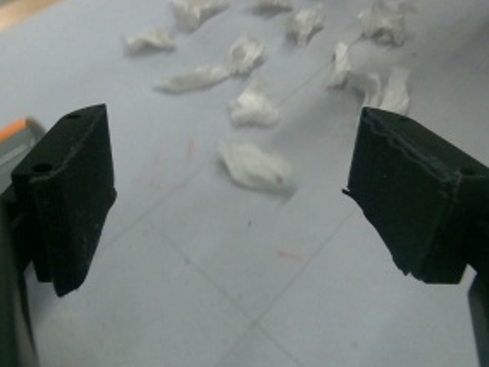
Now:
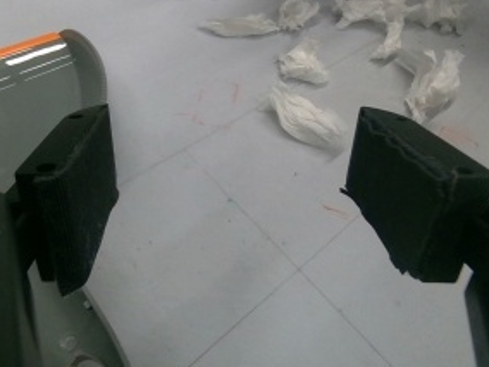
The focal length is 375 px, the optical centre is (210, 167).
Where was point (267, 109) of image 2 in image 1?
[219, 161]
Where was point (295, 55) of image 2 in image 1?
[243, 100]
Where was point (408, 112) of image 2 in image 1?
hidden
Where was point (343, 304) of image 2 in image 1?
[300, 352]
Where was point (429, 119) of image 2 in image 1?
hidden
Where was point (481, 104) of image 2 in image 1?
[434, 114]
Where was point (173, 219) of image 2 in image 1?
[134, 290]
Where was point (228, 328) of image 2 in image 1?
out of view
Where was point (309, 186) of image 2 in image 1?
[263, 234]
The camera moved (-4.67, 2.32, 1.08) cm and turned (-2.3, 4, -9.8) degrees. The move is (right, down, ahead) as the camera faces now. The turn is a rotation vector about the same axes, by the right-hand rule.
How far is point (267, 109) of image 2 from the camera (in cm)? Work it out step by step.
Match in image 1: (219, 161)
Lens distortion: small
Without the rotation = (219, 161) rotated by (2.3, -4, 9.8) degrees = (195, 145)
Parallax in x = 195 - 267 = -72 px
Pixels from centre = 195 - 210 = -15 px
Depth = (focal length * move right - pixels from centre * move ahead) / parallax = (375 * (-4.67) - (-15) * 1.08) / (-72) = (-1751.25 - (-16.2)) / (-72) = -1735.05 / (-72) = 24.1 cm
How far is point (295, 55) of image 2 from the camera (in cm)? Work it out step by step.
Match in image 1: (243, 100)
Lens distortion: small
Without the rotation = (243, 100) rotated by (2.3, -4, 9.8) degrees = (229, 89)
Parallax in x = 229 - 295 = -66 px
Pixels from centre = 229 - 210 = 19 px
Depth = (focal length * move right - pixels from centre * move ahead) / parallax = (375 * (-4.67) - 19 * 1.08) / (-66) = (-1751.25 - 20.52) / (-66) = -1771.77 / (-66) = 26.8 cm
